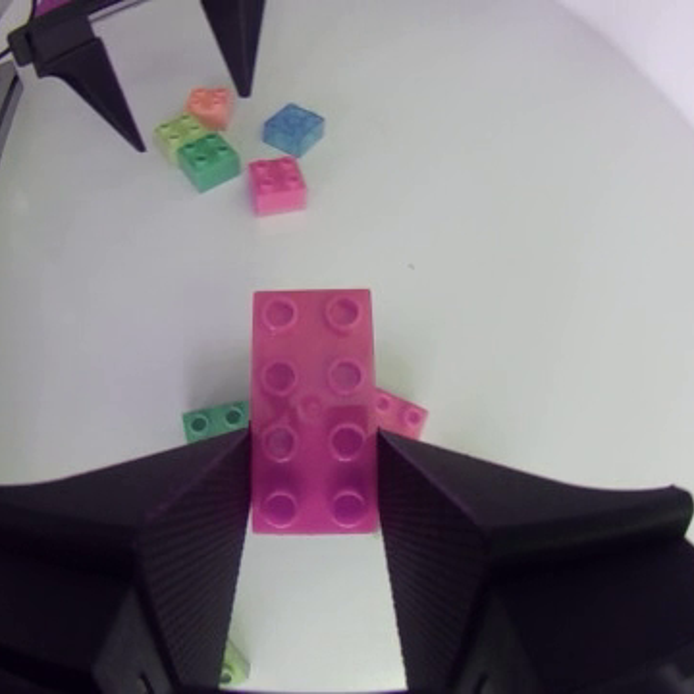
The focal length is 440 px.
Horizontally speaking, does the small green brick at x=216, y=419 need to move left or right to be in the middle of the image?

Right

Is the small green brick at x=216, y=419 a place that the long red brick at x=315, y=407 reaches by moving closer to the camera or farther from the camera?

Farther

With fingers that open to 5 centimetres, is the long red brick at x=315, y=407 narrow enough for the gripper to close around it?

Yes

